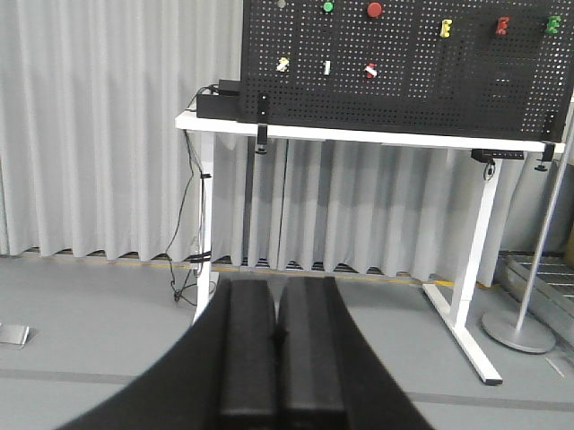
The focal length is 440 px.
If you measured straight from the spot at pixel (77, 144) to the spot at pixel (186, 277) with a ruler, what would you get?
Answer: 0.77 m.
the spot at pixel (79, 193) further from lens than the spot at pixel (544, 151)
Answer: Yes.
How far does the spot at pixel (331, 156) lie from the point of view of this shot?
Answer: 2.02 m.
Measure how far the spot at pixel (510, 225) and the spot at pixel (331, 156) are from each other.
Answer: 1.03 m.
